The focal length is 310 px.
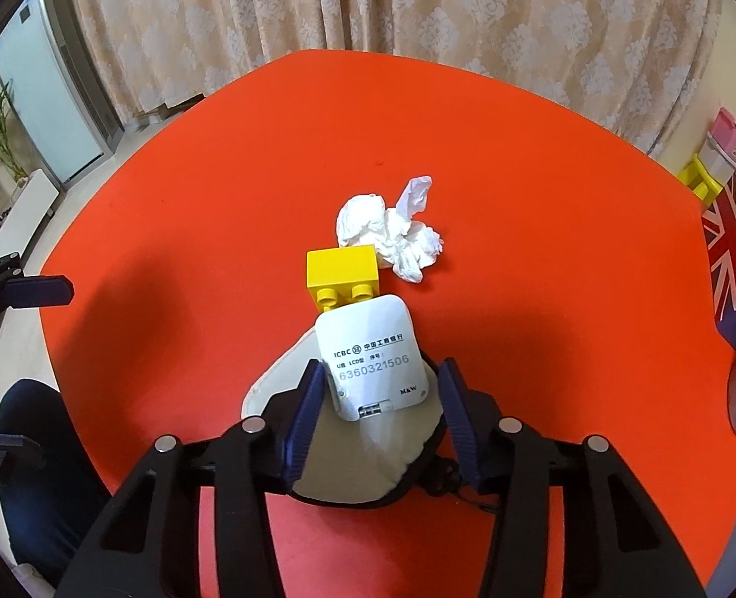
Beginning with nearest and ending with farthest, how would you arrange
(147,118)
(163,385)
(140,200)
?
(163,385) → (140,200) → (147,118)

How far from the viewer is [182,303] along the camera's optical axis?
0.165 meters

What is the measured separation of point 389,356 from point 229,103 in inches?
14.01

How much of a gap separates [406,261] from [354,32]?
3.461ft

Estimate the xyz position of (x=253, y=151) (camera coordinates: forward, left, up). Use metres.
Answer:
(0.229, 0.099, 0.125)

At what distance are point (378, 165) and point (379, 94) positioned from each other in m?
0.125

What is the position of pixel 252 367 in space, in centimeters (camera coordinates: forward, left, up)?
(14.6, 5.9, -3.5)

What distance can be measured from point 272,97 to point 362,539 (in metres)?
0.391

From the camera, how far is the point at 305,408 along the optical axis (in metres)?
0.090

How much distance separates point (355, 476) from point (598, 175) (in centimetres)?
29.0

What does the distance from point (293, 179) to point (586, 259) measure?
21.0cm

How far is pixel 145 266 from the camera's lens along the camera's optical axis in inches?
7.14

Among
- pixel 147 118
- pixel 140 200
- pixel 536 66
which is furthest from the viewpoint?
pixel 147 118

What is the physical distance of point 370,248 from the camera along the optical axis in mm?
136

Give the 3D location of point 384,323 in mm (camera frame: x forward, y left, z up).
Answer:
(123, -6, -10)

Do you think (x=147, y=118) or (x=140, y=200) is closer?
(x=140, y=200)

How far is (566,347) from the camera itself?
0.138 m

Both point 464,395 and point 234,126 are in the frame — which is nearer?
point 464,395

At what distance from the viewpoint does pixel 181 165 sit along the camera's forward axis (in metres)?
0.234

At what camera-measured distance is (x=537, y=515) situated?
0.144 feet

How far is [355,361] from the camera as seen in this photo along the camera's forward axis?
0.391ft

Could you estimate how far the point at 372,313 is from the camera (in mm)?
125

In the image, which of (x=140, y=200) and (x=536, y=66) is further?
(x=536, y=66)
